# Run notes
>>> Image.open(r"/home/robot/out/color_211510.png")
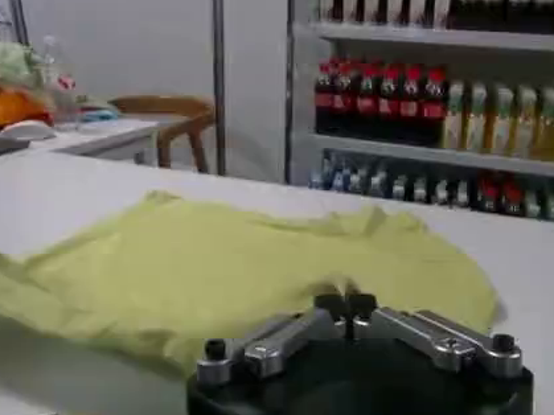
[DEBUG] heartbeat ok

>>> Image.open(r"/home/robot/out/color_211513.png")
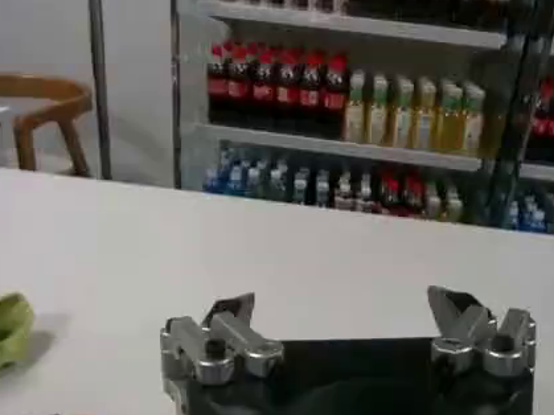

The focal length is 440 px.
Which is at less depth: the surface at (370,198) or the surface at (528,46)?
the surface at (528,46)
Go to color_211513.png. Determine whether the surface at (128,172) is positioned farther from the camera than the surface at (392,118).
yes
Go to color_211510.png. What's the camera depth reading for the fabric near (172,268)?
51.3 cm
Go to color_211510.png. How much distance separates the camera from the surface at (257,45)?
207.8 cm
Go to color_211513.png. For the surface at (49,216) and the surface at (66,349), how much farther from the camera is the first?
22.4 cm
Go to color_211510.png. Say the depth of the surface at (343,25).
134.5 cm
